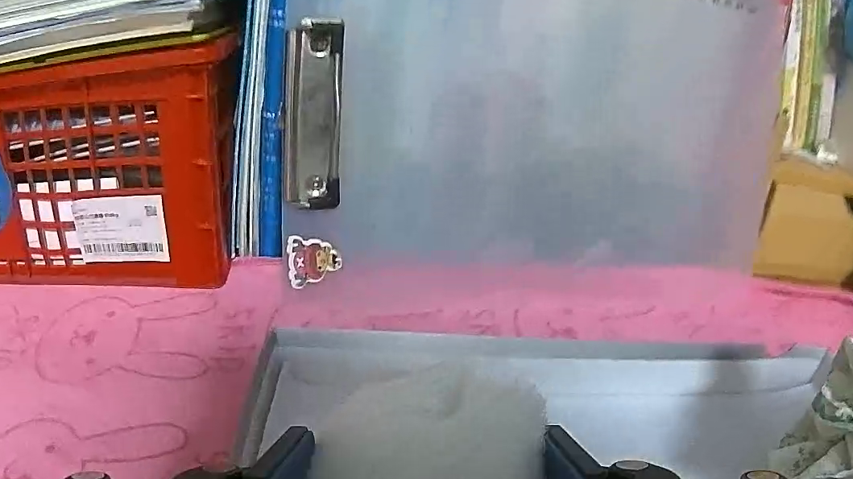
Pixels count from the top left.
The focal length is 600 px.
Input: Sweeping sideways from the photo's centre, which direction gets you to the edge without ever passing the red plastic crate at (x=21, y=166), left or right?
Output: Right.
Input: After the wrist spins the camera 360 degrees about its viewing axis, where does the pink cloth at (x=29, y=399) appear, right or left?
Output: Left.
